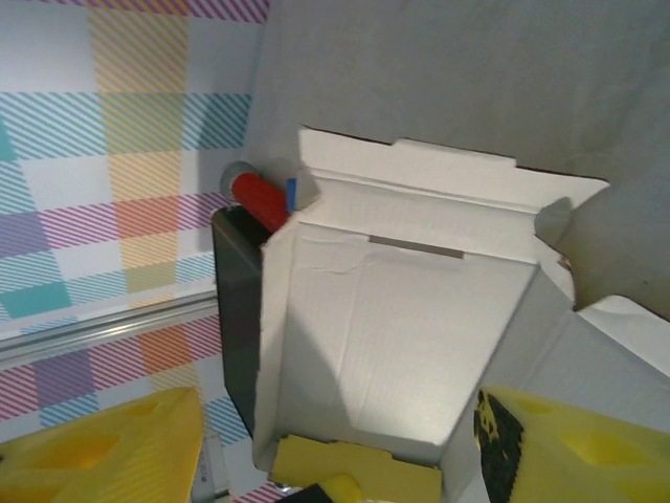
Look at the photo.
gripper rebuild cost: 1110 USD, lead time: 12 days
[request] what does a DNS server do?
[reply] It translates domain names into IP addresses so computers can find each other.
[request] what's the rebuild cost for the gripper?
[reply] The gripper rebuild costs 1110 USD.
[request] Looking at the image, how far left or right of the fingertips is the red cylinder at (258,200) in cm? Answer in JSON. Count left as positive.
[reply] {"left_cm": 8.0}
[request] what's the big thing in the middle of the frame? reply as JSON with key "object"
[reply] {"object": "open white cardboard box"}
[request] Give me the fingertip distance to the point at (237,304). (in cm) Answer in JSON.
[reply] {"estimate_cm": 40.0}
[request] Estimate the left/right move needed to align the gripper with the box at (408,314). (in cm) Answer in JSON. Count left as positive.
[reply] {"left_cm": -4.3}
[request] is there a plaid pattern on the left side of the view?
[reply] Yes, there is.
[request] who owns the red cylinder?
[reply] The photo doesn't show who owns it, so I can't tell.
